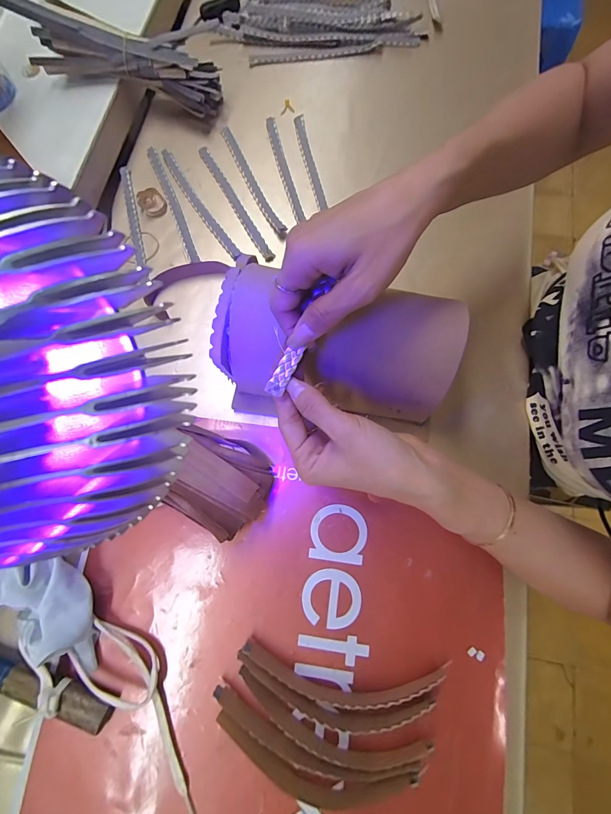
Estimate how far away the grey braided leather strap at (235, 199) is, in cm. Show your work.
Endpoints: (200, 148), (271, 261)
Real span ≈ 16.9 cm
Apparent span = √((271 - 200)² + (261 - 148)²) = 133 px
Focal length ≈ 340 px
Distance = focal length × real span / apparent span = 340 × 16.9 / 133 = 43.2 cm
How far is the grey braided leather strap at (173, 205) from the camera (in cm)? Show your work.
Endpoints: (151, 147), (196, 262)
Real span ≈ 15.8 cm
Apparent span = √((196 - 151)² + (262 - 147)²) = 123 px
Distance = focal length × real span / apparent span = 340 × 15.8 / 123 = 43.7 cm
